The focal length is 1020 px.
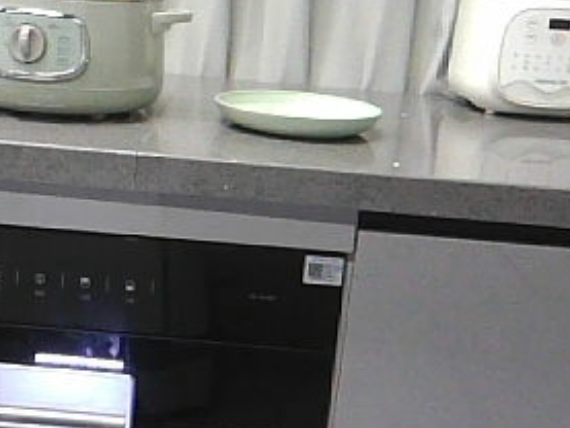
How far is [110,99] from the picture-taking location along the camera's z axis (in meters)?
1.199

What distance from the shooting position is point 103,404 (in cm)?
109.9

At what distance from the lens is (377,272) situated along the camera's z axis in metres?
1.051

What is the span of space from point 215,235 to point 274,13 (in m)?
0.674

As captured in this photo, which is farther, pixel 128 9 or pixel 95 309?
pixel 128 9

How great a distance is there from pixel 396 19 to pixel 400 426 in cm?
76.0

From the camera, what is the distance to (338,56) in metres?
1.668

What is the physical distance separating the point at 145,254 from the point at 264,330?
15.3cm

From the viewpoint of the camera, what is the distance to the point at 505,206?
1.026m

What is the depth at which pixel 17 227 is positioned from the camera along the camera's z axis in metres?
1.047

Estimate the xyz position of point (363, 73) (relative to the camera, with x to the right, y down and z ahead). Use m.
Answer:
(0.126, -0.228, 1.672)

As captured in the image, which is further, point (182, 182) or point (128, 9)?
point (128, 9)

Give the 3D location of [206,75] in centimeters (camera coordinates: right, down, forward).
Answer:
(-12.8, -22.7, 166.8)

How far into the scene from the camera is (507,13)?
1.414 m

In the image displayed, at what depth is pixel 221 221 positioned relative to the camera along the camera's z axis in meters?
1.058

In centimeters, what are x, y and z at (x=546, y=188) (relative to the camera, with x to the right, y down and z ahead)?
(25.7, -2.5, 103.1)

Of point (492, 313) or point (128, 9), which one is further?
point (128, 9)

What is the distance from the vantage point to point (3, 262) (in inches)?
41.61

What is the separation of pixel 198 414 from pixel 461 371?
0.288 metres

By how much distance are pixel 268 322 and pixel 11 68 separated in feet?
1.366

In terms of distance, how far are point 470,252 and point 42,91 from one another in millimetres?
514
